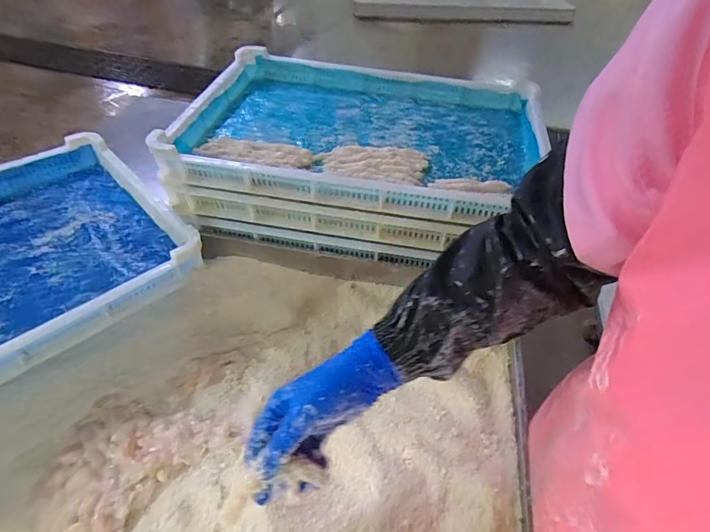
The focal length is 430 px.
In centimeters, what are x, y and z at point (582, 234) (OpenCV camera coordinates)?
(16.7, -2.3, 30.9)

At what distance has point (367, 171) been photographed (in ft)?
2.13

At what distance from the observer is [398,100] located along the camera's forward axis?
86.0 cm

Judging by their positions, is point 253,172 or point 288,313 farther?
point 288,313

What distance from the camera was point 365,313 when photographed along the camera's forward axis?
681mm

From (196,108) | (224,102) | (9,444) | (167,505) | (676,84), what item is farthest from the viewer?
(224,102)

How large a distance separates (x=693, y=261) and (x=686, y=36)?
0.11 metres

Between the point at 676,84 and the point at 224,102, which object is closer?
the point at 676,84

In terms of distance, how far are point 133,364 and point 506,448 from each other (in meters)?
0.50

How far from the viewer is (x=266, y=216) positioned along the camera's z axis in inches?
26.80

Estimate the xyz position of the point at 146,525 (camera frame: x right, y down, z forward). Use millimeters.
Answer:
(-228, 284, 496)

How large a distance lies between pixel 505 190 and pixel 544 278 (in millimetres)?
278

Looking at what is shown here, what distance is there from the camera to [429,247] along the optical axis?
2.162 ft

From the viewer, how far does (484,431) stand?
1.727ft

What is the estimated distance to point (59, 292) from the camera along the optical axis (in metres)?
0.61

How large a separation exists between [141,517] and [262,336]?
0.26 metres

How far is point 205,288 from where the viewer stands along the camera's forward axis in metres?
0.72

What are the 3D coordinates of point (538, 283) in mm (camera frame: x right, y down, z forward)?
(167, 16, 385)

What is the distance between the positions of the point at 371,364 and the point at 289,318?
0.33 m

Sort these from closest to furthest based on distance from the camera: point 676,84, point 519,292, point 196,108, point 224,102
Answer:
point 676,84 → point 519,292 → point 196,108 → point 224,102

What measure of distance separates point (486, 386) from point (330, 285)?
288 millimetres

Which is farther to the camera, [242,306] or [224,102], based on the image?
[224,102]

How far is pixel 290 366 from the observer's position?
624mm
